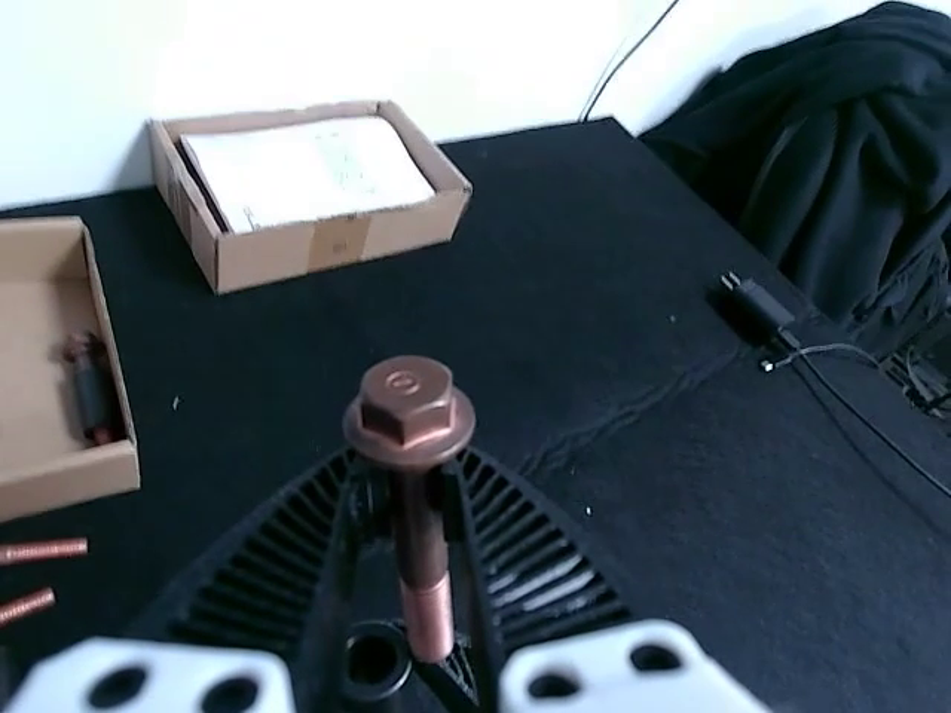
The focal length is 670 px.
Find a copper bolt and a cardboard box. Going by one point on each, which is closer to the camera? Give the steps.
Copper bolt: pixel (40, 600), depth ≈ 28.9 cm
Cardboard box: pixel (235, 260), depth ≈ 40.2 cm
Comparison: 28.9 < 40.2
Closer to the camera: copper bolt
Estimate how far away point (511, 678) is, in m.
0.07
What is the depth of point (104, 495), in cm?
32.5
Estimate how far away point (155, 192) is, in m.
0.46
